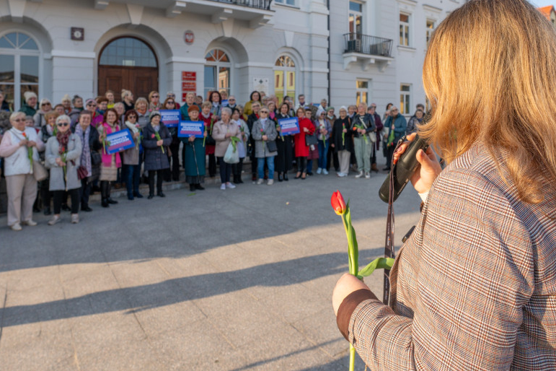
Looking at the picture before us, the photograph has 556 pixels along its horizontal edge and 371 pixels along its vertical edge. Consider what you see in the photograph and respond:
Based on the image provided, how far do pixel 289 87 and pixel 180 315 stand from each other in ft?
51.2

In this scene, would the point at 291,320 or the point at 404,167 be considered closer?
the point at 404,167

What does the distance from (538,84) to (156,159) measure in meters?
9.16

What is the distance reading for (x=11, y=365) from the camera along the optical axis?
10.1ft

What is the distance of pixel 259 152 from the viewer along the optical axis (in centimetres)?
1116

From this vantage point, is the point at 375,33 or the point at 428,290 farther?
the point at 375,33

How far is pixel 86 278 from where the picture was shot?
472cm

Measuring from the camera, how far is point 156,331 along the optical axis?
3510 millimetres

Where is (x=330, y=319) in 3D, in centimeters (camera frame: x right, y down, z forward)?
(46, 117, 366)

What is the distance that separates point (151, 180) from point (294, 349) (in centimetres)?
705

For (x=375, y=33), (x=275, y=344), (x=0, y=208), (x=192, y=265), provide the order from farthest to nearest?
(x=375, y=33) → (x=0, y=208) → (x=192, y=265) → (x=275, y=344)

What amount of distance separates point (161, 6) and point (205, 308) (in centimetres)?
1297

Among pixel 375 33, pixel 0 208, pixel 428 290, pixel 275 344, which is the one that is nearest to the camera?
pixel 428 290

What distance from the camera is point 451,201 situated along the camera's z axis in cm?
91

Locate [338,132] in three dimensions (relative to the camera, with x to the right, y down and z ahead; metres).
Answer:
(1.86, -1.64, 12.51)

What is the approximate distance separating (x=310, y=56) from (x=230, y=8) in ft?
16.0

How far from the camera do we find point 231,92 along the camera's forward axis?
17063mm

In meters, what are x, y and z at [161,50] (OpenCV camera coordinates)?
(-4.38, -5.07, 15.08)

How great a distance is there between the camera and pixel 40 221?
24.4ft

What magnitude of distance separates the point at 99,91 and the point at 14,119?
7.60 meters

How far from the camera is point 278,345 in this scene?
327cm

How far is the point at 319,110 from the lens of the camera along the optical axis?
13.4 m

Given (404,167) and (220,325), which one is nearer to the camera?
(404,167)
